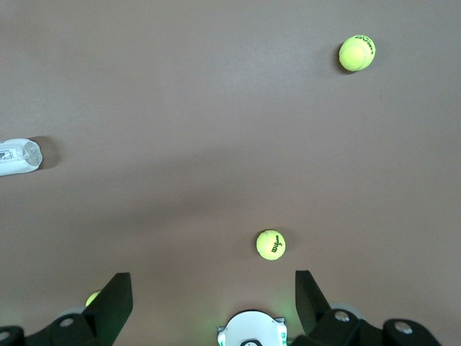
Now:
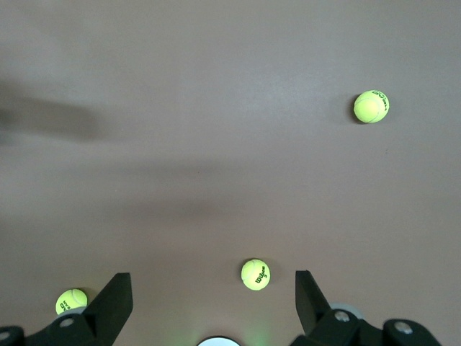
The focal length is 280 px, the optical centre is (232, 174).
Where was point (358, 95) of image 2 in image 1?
[341, 44]
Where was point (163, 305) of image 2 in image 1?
[187, 291]
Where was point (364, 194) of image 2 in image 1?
[365, 146]
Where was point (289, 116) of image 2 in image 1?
[274, 80]
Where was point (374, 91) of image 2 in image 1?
[357, 36]
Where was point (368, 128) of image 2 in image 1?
[357, 76]
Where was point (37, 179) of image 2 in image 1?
[39, 192]
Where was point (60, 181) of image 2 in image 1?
[62, 190]
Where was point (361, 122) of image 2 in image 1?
[350, 72]
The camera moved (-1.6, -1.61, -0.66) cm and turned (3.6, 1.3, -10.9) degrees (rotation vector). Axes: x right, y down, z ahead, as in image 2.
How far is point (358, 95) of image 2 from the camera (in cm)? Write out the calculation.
In image 1: (341, 44)
Lens distortion: small
With the camera's turn undone = (341, 44) rotated by (-3.6, -1.3, 10.9) degrees = (351, 87)
Parallax in y = 87 - 95 = -8 px, too small to triangulate
Depth ≈ 61.2 cm
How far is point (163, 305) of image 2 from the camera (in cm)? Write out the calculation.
In image 1: (187, 291)
Lens distortion: small
With the camera's turn undone = (187, 291) rotated by (-3.6, -1.3, 10.9) degrees = (155, 301)
Parallax in x = 155 - 163 = -8 px, too small to triangulate
Depth ≈ 72.2 cm
